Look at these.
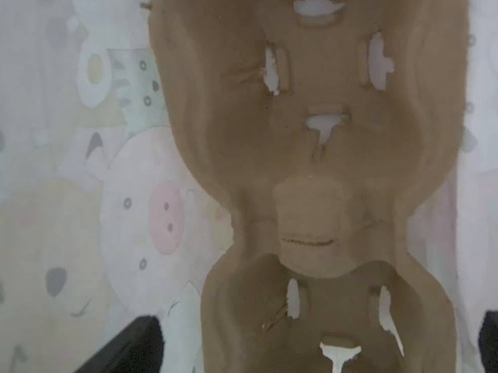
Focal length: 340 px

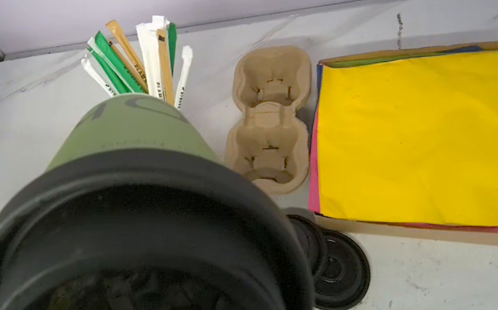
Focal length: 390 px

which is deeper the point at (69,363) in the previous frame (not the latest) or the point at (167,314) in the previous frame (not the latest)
The point at (167,314) in the previous frame (not the latest), it's more distant.
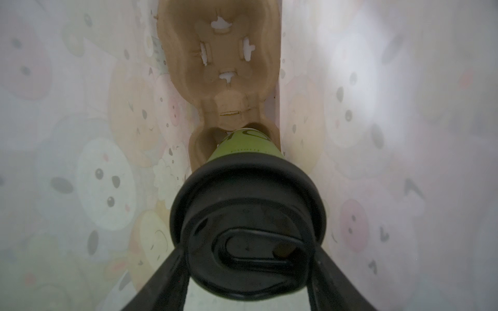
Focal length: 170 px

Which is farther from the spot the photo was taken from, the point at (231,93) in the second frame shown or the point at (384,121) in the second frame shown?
My answer is the point at (231,93) in the second frame shown.
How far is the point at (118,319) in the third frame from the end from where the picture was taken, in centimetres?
It's 15.3 centimeters away.
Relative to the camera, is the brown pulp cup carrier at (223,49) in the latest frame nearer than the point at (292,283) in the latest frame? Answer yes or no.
No
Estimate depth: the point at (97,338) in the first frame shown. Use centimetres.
Looks like 14.7 centimeters.
